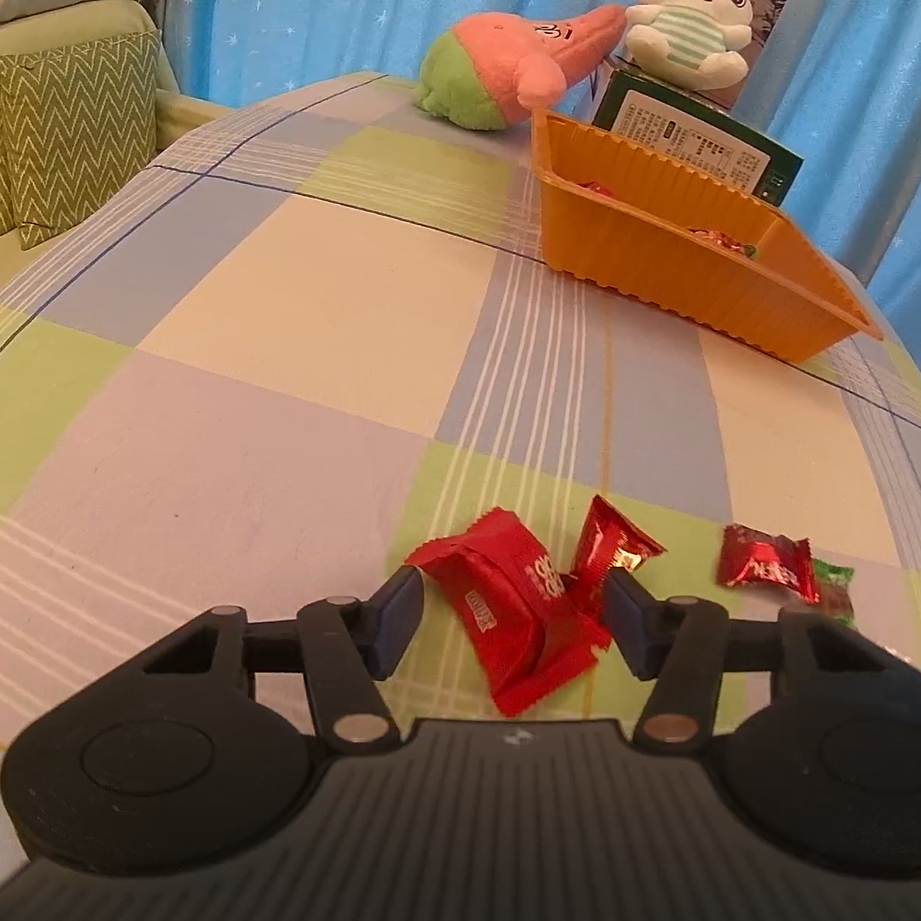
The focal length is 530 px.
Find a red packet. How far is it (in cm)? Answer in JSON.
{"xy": [513, 610], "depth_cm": 15.3}
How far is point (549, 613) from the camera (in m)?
0.16
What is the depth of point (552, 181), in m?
0.25
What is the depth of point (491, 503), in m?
0.20
